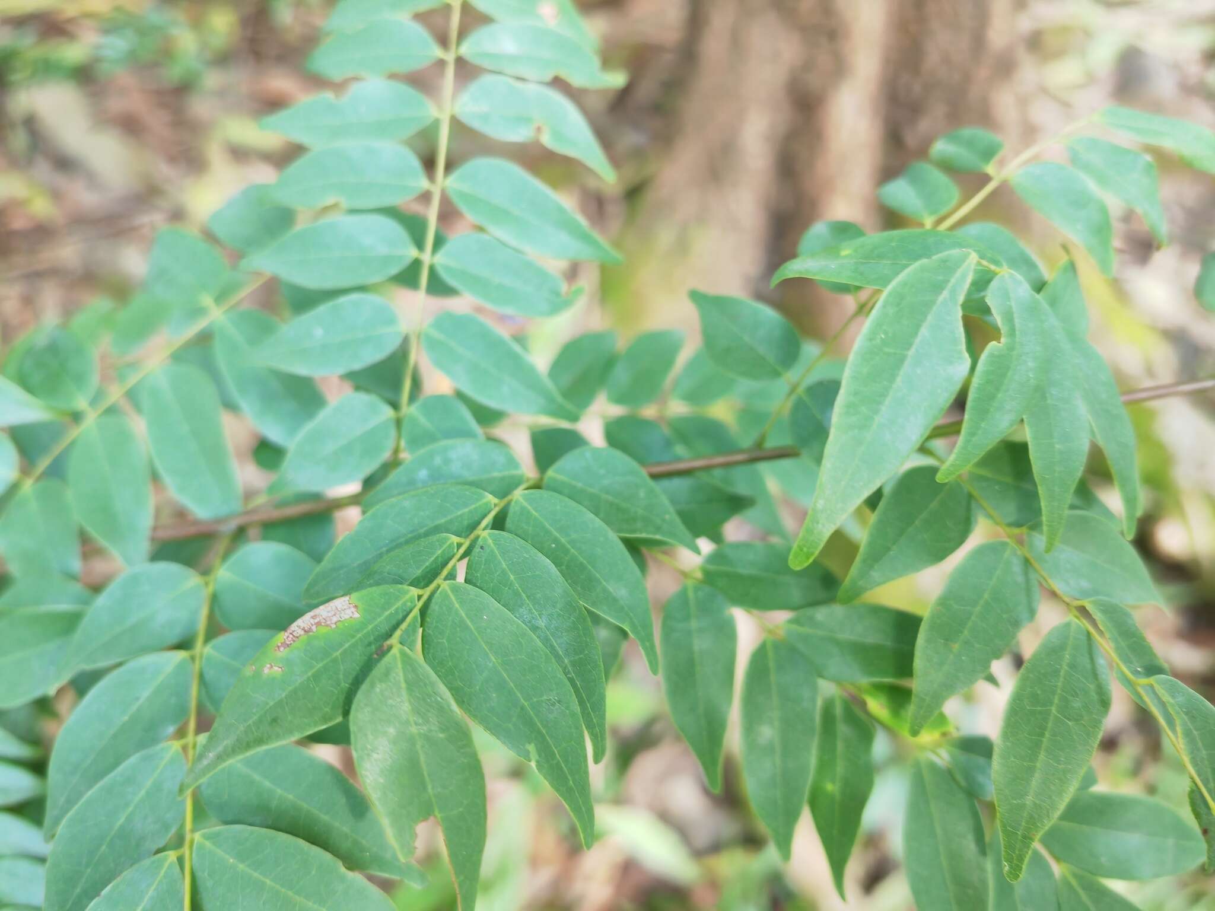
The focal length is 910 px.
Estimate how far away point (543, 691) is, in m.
0.16
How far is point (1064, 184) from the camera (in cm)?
21.5
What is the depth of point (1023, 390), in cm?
16.1
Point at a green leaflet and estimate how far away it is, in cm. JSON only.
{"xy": [887, 391], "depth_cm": 15.4}
